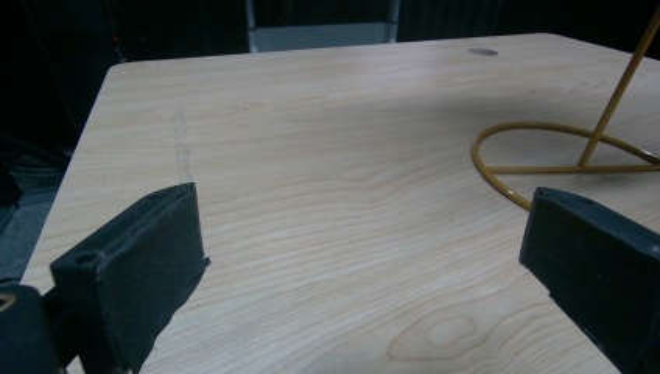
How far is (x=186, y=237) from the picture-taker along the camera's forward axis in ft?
0.261

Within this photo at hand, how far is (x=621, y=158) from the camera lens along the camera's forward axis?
0.924 feet

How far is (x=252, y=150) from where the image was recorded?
0.278m

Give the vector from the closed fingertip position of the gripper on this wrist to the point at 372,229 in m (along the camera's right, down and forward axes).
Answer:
(0.016, 0.018, 0.092)

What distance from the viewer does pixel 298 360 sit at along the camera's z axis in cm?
14.0

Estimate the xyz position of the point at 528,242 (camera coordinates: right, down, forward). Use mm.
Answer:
(53, 15, 90)

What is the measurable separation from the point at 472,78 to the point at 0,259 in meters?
1.236

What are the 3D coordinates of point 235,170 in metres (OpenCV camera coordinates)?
(-0.071, -0.013, 0.254)

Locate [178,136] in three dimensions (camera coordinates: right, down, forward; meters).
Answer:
(-0.133, -0.045, 0.295)

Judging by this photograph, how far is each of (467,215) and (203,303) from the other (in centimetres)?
16.5

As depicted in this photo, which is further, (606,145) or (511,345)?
(606,145)

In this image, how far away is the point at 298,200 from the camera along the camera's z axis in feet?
0.745

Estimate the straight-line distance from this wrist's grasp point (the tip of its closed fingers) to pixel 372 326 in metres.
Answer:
0.069

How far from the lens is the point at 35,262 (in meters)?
0.178

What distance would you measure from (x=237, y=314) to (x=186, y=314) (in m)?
0.024

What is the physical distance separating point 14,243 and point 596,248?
1.326 metres

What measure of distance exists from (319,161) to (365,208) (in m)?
0.065

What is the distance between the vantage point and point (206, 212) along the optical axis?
21.4 centimetres

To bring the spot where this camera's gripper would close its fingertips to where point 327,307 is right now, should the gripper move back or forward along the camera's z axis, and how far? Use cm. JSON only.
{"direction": "forward", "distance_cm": 4.8}

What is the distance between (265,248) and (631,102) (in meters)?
0.454

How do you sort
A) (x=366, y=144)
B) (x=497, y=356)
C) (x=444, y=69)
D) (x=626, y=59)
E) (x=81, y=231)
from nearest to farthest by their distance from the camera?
(x=497, y=356)
(x=81, y=231)
(x=366, y=144)
(x=444, y=69)
(x=626, y=59)

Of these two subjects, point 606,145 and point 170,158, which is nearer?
point 170,158

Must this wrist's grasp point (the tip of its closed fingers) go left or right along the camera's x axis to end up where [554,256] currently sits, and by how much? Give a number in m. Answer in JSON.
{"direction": "right", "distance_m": 0.045}

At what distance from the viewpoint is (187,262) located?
3.17 inches

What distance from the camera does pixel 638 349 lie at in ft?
0.206

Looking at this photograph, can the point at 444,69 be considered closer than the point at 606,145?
No

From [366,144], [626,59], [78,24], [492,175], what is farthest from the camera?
[78,24]
